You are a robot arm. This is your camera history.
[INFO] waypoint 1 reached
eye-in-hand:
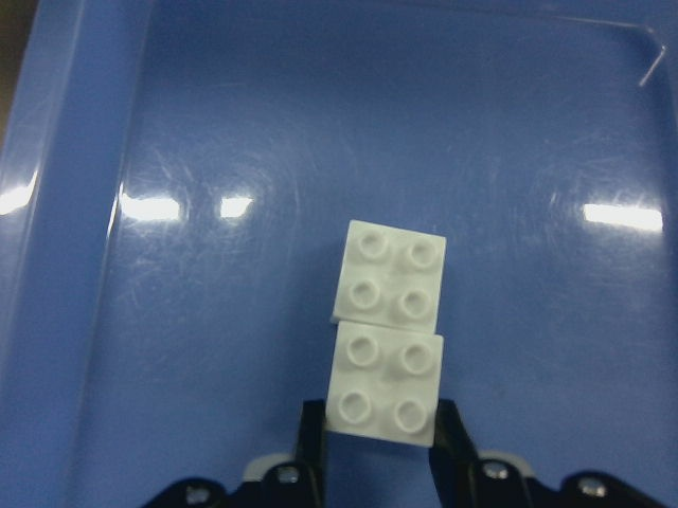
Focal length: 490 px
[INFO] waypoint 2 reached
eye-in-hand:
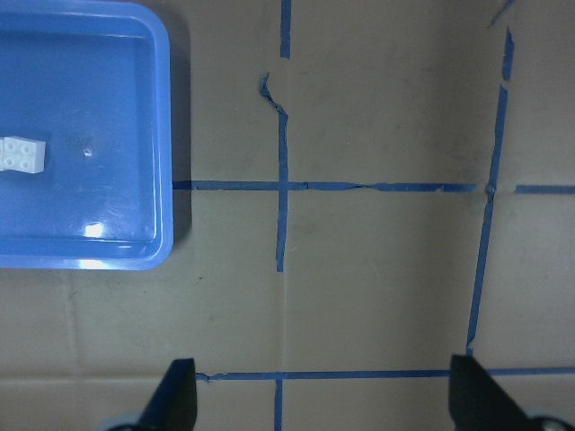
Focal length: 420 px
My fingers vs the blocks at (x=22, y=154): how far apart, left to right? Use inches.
left: 11.2
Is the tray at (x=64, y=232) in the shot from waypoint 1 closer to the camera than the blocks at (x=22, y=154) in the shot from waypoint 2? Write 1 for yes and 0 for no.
1
